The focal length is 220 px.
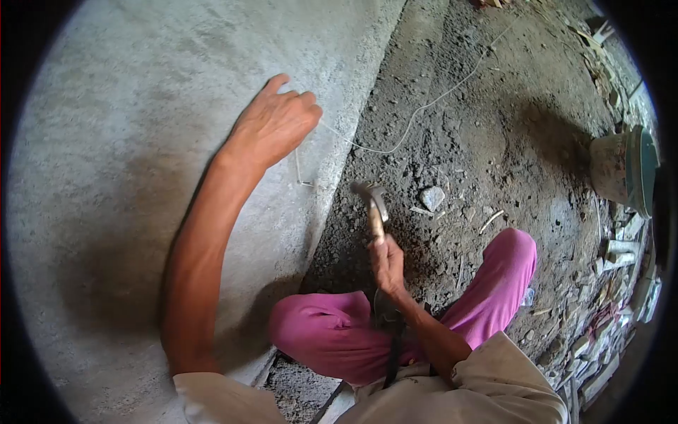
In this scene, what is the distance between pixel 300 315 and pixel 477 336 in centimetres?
36.9

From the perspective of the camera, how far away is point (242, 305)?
1.203ft

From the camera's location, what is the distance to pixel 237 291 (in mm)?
341

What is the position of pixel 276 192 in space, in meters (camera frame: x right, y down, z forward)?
(-0.106, -0.040, 0.356)

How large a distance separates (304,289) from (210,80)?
28.53 inches

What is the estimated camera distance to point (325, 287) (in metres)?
0.73

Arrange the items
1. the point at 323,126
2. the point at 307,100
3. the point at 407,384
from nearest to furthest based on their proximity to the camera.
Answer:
the point at 307,100, the point at 407,384, the point at 323,126

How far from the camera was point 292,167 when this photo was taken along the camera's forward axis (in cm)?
37.2

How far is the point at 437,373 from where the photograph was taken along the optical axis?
32.6 cm

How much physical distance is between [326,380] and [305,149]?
870mm

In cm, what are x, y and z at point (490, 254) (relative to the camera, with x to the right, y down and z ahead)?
(33.2, 8.4, 38.5)

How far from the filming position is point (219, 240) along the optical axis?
0.613ft

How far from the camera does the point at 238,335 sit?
37.4cm

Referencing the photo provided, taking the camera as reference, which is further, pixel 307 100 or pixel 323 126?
pixel 323 126

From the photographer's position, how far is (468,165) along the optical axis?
0.61m

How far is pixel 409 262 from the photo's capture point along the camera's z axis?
669 millimetres

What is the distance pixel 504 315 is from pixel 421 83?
2.383 ft

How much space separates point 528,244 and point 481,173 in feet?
1.18

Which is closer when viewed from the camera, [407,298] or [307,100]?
[307,100]

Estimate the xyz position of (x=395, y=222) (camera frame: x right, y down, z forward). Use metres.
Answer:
(0.179, 0.021, 0.674)

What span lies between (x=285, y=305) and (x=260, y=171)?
254mm

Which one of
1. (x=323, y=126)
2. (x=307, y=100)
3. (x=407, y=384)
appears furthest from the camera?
(x=323, y=126)
